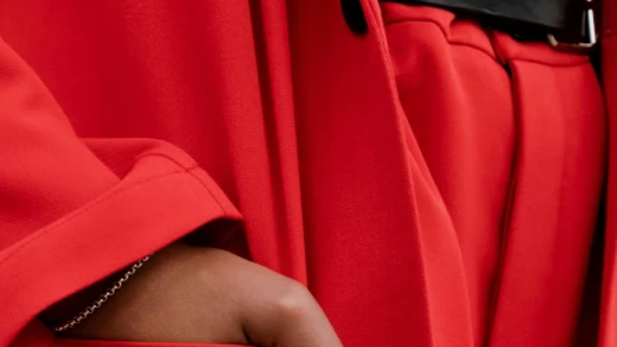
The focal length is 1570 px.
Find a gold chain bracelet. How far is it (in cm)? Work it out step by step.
Position in the image: (102, 297)
Opposite edges: (55, 332), (151, 255)
Apparent size = sqrt((151 - 55)^2 + (332 - 255)^2) = 123 px
Actual size: about 5.6 cm
Depth = focal length * actual size / apparent size = 1570 * 5.6 / 123 = 71.5 cm
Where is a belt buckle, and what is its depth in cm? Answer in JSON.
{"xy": [585, 18], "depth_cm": 87.4}
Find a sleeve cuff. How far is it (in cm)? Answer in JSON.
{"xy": [84, 252], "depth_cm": 69.6}
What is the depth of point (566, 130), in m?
0.85
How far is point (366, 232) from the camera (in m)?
0.75
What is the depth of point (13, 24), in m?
0.81
